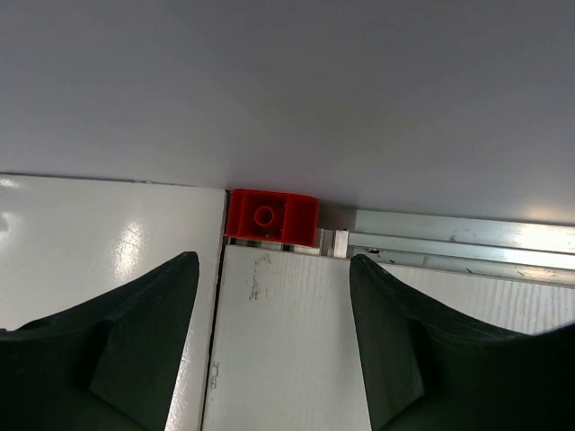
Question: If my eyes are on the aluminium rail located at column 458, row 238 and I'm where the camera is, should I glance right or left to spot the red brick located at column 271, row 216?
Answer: Left

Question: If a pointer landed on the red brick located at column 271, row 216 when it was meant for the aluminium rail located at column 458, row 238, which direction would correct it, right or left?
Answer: Right

